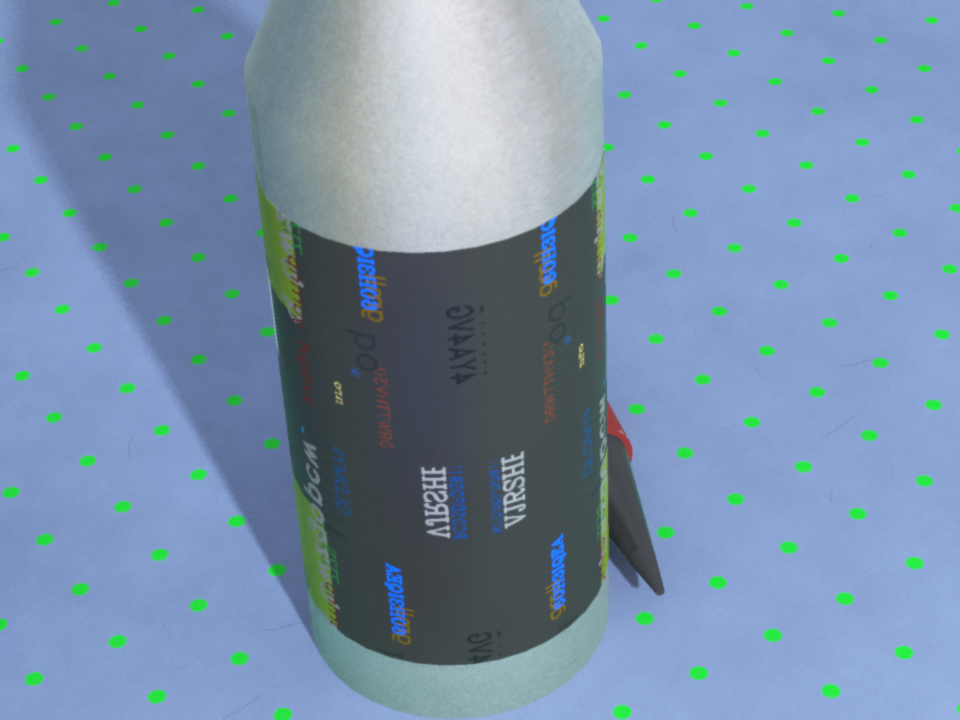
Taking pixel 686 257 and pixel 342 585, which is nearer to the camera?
pixel 342 585

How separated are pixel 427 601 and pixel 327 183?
0.305ft

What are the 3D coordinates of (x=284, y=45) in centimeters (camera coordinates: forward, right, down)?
(37.8, -3.2, -5.2)

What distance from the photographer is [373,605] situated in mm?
438

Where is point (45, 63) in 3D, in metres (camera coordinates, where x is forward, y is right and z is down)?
(0.654, -0.123, -0.084)

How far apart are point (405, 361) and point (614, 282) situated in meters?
0.172

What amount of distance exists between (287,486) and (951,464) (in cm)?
14.6

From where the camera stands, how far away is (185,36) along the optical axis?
663 millimetres

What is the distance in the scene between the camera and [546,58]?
376mm

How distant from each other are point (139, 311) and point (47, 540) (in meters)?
0.082

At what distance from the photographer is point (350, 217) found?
0.381 metres

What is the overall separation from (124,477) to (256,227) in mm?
97

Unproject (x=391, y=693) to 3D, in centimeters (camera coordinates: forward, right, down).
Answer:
(45.2, -1.7, 6.5)

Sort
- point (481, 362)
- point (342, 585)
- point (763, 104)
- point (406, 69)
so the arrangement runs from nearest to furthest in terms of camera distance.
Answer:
point (406, 69) → point (481, 362) → point (342, 585) → point (763, 104)

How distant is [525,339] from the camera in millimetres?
399

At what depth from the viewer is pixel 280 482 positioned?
1.671ft

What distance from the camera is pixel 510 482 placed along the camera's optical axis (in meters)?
0.417

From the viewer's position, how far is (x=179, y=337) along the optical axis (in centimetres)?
55.2

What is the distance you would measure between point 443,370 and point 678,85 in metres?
0.253

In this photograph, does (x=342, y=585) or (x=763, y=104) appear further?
(x=763, y=104)

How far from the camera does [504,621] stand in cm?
43.8

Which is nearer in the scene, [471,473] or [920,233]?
[471,473]

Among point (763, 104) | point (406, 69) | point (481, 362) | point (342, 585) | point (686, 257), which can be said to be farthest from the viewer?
point (763, 104)
